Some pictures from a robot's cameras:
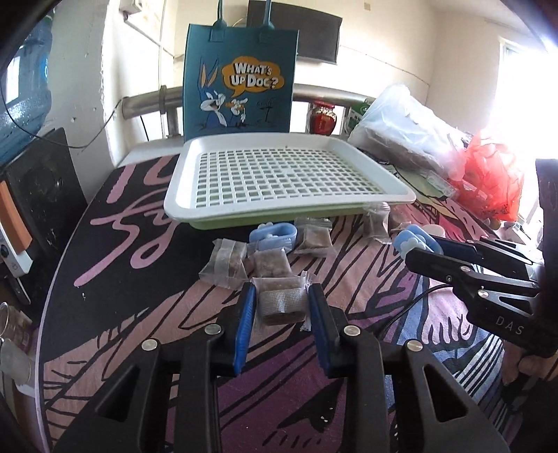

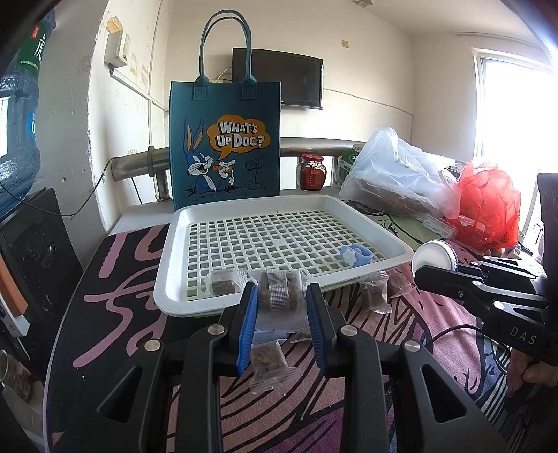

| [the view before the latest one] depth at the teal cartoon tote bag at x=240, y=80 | 0.385m |
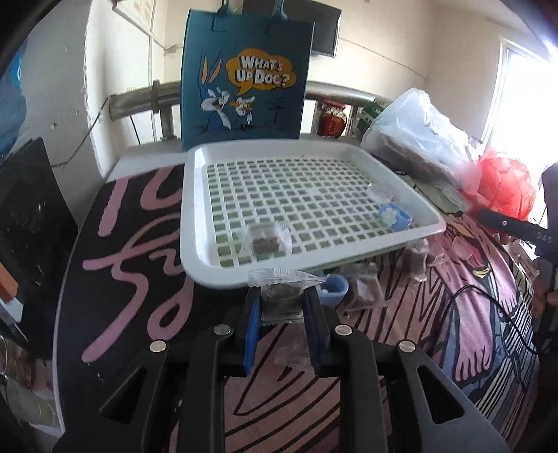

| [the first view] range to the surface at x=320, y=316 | 0.089m |
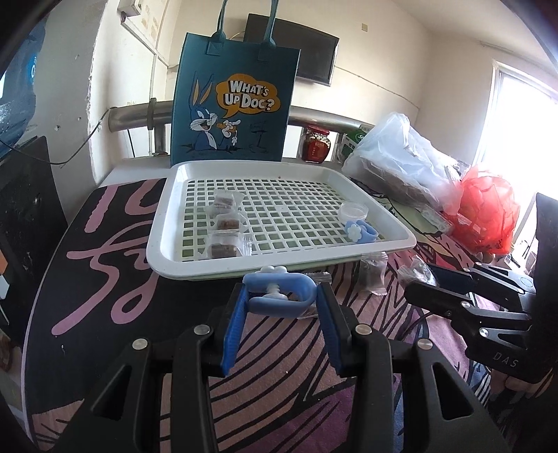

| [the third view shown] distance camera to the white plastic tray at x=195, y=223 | 0.174m |
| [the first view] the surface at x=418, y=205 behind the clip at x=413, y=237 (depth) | 0.157m |
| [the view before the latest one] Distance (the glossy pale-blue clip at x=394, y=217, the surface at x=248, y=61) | 0.379m |
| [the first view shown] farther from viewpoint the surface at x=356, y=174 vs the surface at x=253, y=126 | The surface at x=253, y=126 |
